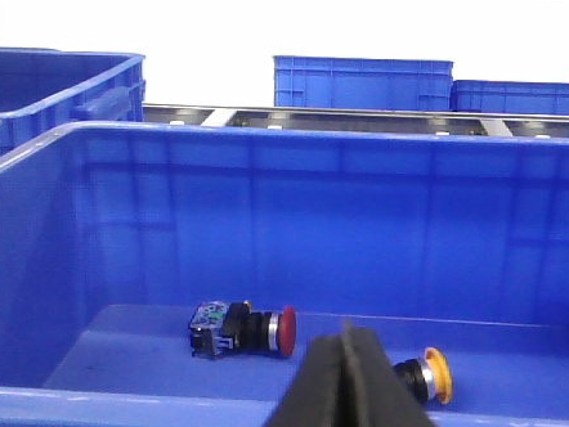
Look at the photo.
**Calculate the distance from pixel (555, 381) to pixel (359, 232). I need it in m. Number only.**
0.181

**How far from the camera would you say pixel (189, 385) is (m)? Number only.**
0.459

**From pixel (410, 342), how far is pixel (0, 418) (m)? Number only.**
0.352

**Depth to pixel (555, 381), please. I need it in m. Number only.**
0.450

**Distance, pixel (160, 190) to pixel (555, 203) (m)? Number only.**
0.308

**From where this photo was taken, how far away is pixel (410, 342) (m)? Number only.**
0.498

